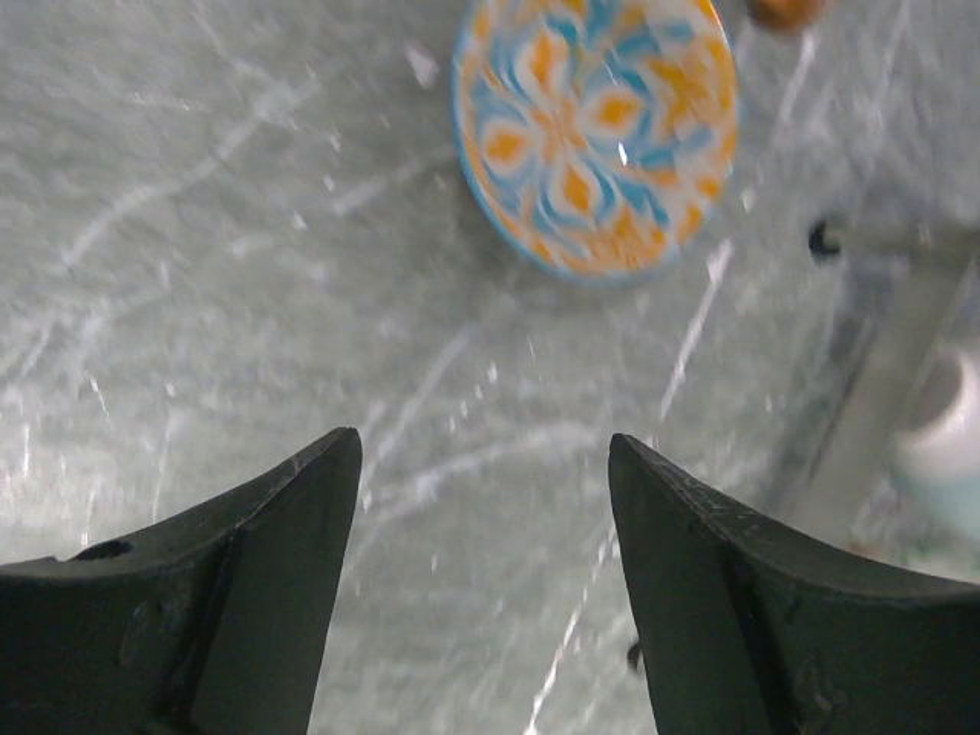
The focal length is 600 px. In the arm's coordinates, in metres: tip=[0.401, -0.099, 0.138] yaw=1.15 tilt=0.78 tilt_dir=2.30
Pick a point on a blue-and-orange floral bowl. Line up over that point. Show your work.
Blue-and-orange floral bowl: at (597, 106)
Spot straight below the gripper: (388, 367)
Gap right in the image ≈ 0.093 m
Gap up in the image ≈ 0.113 m
Image right, in the arm's axes = (cos(yaw), sin(yaw)) = (cos(1.15), sin(1.15)) = (0.408, 0.913)
Image up, in the arm's axes = (-sin(yaw), cos(yaw)) = (-0.913, 0.408)
Move = gap right · image right + gap up · image up = 0.093 · (0.408, 0.913) + 0.113 · (-0.913, 0.408) = (-0.065, 0.131) m
New position = tip + move = (0.401, -0.099) + (-0.065, 0.131) = (0.336, 0.032) m
Distance to move = √((-0.065)² + 0.131²) = 0.146 m
Lined up to begin with (within 0.02 m)? 0.146 ≥ 0.02, so no
